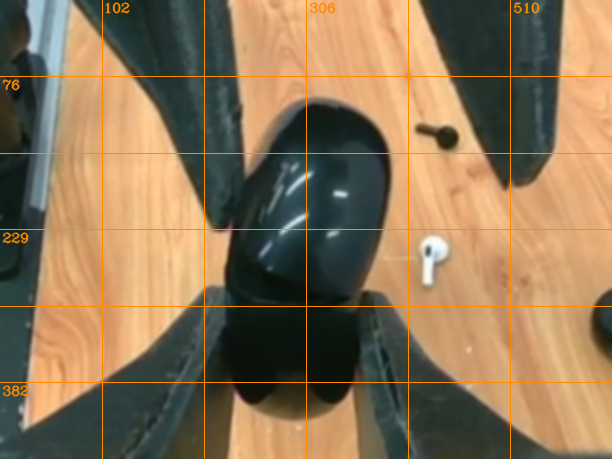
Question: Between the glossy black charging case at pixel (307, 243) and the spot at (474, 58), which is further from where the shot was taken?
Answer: the spot at (474, 58)

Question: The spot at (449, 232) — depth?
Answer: 50.3 cm

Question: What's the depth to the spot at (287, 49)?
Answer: 61.9 cm

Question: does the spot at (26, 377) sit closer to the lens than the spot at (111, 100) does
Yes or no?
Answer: yes

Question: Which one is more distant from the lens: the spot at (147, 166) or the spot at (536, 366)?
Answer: the spot at (147, 166)

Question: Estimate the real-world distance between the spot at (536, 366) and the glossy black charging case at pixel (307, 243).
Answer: 35.6 cm

